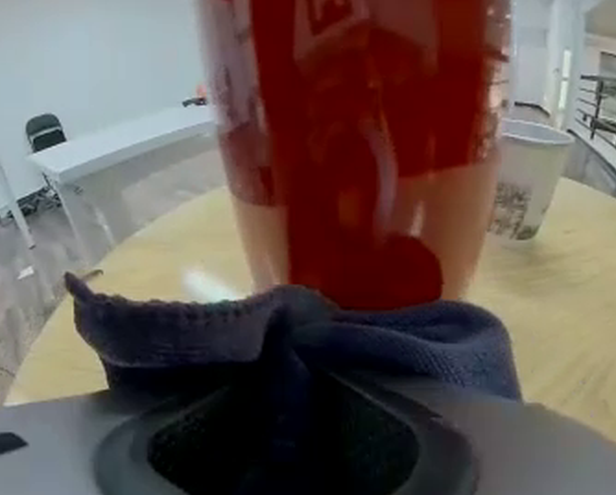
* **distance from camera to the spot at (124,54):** 113in.
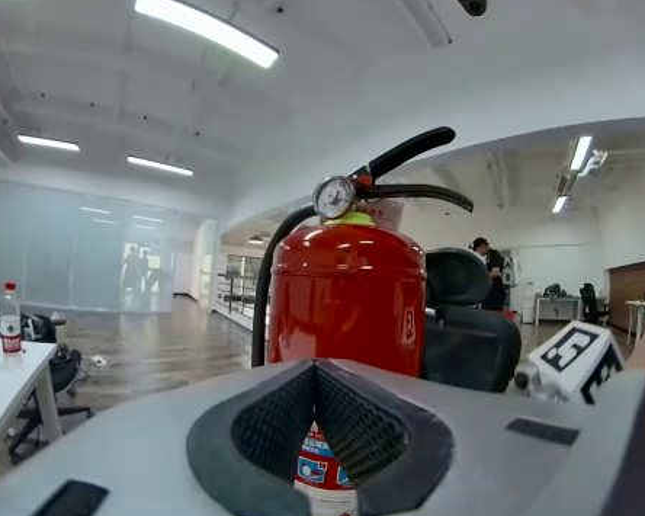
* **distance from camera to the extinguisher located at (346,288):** 6in.
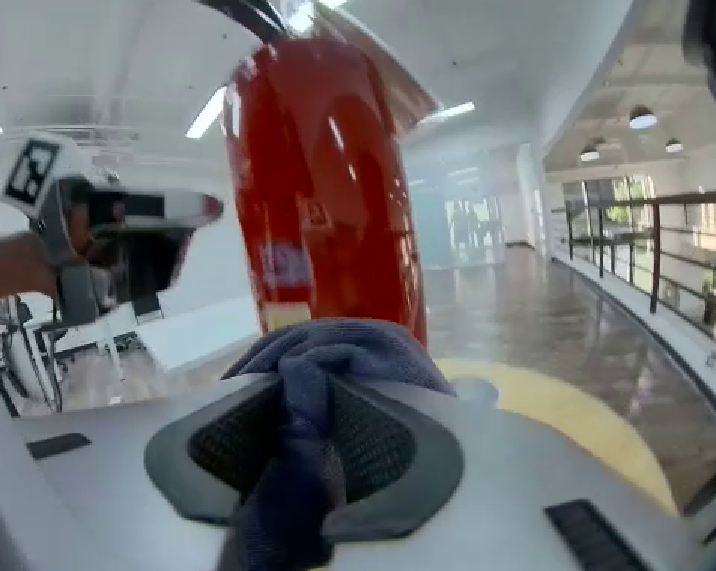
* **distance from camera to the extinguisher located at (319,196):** 4in.
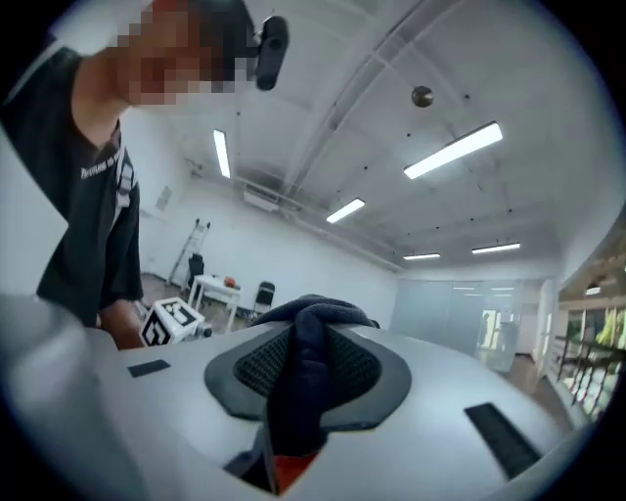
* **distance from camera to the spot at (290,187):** 141in.
